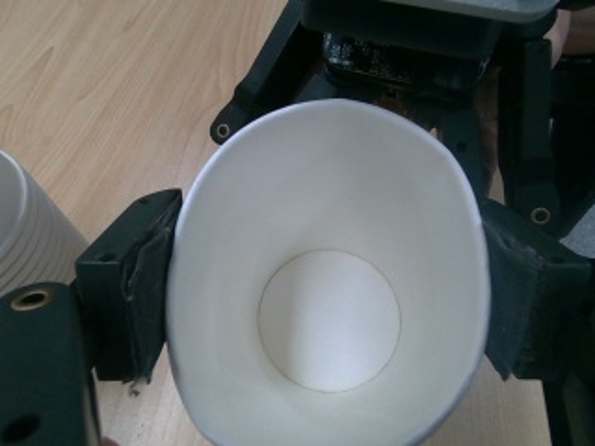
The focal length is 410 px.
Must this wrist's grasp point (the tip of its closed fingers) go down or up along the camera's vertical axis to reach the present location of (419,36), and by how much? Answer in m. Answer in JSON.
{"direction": "up", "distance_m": 0.056}

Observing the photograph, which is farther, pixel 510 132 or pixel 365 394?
pixel 510 132

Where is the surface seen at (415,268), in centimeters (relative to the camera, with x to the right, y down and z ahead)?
(2.9, 1.1, 10.1)

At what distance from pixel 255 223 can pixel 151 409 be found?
153 mm

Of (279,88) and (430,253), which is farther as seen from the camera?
(279,88)

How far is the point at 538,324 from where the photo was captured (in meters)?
0.072

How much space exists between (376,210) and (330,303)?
0.095 ft

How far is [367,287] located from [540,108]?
8.4cm

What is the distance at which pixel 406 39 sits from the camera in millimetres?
118

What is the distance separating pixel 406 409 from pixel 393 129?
0.197 feet

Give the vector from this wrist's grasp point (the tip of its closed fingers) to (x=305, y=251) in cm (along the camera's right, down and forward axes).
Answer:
(-0.5, 0.6, 0.6)

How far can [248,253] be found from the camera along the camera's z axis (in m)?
0.104

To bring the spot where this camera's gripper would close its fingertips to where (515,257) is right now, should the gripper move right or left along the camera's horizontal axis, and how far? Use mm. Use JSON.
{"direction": "right", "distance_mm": 34}

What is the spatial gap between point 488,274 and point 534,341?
15mm

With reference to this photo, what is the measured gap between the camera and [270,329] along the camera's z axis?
110 mm

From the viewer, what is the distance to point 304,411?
92mm

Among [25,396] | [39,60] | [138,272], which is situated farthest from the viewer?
[39,60]

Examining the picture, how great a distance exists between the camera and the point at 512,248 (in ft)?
0.254

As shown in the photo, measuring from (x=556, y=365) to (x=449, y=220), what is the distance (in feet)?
0.113

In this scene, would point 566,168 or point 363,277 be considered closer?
point 363,277

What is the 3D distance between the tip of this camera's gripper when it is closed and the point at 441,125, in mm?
66

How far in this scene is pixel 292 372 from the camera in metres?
0.105

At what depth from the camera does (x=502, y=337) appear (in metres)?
0.080

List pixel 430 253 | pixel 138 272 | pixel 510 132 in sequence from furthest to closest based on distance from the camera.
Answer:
pixel 510 132, pixel 430 253, pixel 138 272

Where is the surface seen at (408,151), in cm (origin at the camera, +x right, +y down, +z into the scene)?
(2.5, -1.6, 9.3)

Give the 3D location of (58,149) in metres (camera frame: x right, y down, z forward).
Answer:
(-0.173, -0.053, 0.287)

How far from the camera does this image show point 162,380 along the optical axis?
212 mm
